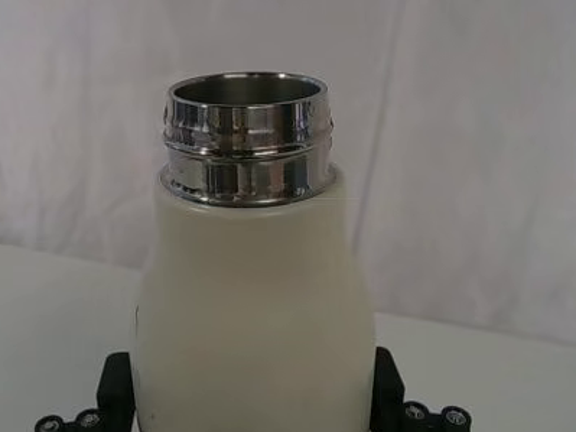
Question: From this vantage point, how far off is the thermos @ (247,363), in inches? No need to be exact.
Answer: The camera is 5 inches from the thermos @ (247,363).

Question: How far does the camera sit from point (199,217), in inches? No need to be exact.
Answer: Its depth is about 5 inches.

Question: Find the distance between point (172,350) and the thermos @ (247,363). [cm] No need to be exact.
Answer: Best guess: 2 centimetres.

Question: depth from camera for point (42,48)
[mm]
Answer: That's 509 millimetres.

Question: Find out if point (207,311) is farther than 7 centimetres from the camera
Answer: Yes

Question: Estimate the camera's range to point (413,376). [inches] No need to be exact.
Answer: Somewhere near 15 inches.

